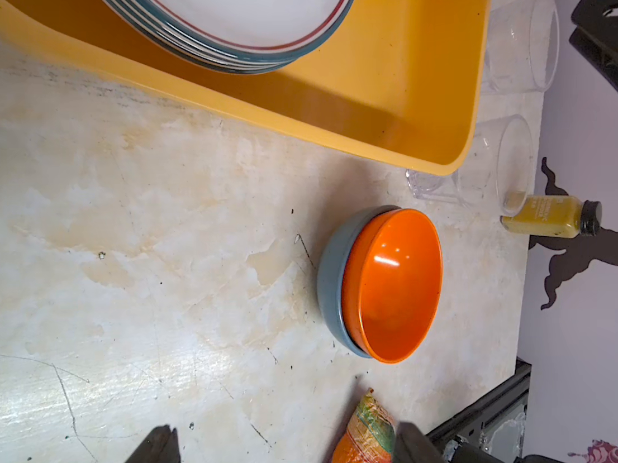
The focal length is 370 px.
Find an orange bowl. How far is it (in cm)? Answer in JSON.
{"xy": [392, 284], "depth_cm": 33.7}
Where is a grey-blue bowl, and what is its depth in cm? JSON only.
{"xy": [336, 254], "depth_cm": 27.9}
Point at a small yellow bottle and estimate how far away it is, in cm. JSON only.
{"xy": [552, 214], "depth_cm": 50.2}
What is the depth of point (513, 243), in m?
0.588
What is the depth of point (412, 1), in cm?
34.8
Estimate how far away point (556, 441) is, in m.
0.677
